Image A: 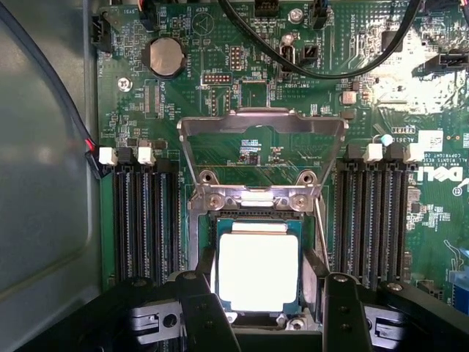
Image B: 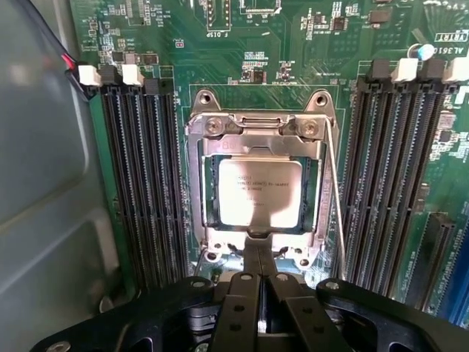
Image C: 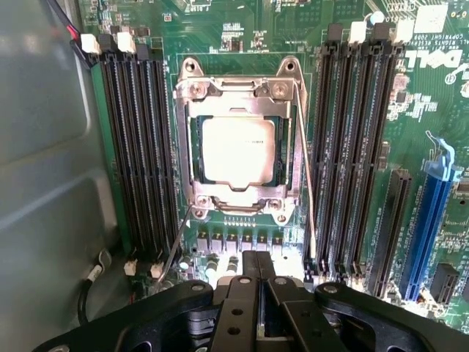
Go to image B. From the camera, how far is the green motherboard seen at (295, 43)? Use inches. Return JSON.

{"value_in": 5.2}

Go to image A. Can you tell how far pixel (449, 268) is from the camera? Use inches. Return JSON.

{"value_in": 6.4}

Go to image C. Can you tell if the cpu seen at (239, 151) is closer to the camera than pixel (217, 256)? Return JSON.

{"value": true}

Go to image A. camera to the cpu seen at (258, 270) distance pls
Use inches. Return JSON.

{"value_in": 5.8}

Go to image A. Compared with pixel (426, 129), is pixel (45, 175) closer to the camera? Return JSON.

{"value": true}

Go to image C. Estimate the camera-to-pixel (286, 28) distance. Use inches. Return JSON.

{"value_in": 6.0}

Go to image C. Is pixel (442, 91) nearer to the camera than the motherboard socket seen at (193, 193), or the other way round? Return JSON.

{"value": "pixel (442, 91)"}

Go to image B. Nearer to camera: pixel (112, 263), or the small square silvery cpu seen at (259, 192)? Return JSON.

{"value": "small square silvery cpu seen at (259, 192)"}

